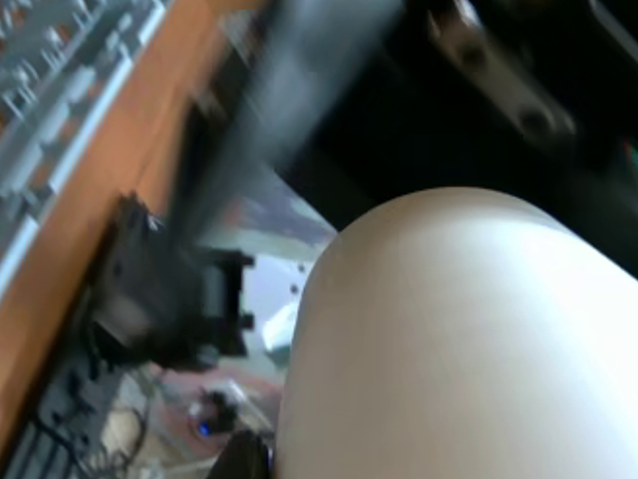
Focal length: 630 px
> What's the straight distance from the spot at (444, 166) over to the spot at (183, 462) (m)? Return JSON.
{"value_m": 1.640}
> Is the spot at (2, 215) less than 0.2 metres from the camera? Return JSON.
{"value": false}
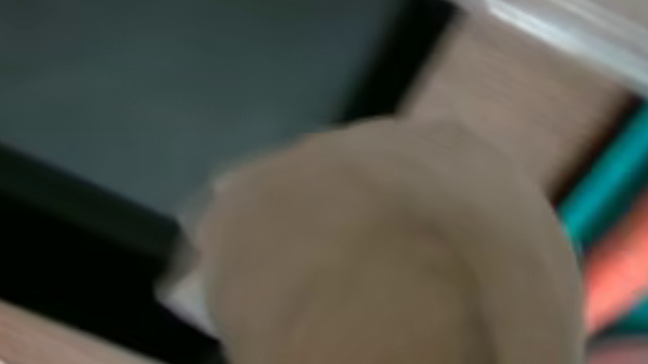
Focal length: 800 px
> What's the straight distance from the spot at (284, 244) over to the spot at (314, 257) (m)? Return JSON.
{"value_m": 0.004}
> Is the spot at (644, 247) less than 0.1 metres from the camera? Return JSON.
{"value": false}
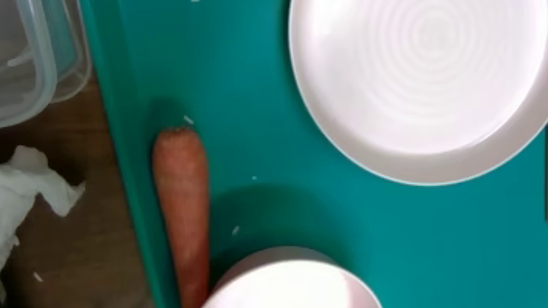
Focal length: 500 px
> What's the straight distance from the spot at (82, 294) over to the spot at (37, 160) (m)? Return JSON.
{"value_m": 0.095}
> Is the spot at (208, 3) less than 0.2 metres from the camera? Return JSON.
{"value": false}
